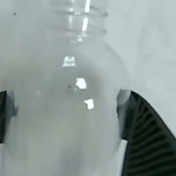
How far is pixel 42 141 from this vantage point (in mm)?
134

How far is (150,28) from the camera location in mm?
134

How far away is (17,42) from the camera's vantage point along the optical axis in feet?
0.423

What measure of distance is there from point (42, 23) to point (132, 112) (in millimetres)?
48

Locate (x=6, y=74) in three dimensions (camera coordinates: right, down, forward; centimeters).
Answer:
(-3.3, -0.6, 13.2)

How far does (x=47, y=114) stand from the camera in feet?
0.431

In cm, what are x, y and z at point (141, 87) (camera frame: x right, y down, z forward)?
(2.2, 0.0, 14.1)

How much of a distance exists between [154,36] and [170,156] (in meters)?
0.053

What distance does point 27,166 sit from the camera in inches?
5.35

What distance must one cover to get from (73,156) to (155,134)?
4.0 cm

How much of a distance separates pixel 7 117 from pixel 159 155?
0.194ft

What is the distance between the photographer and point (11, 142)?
133mm

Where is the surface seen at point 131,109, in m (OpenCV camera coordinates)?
(0.016, 0.008, 0.123)

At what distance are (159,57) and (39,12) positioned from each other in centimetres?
5.2

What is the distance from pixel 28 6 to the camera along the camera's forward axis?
126mm

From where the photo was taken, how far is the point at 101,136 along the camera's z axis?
13.5 centimetres

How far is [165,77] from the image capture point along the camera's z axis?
14.1 cm
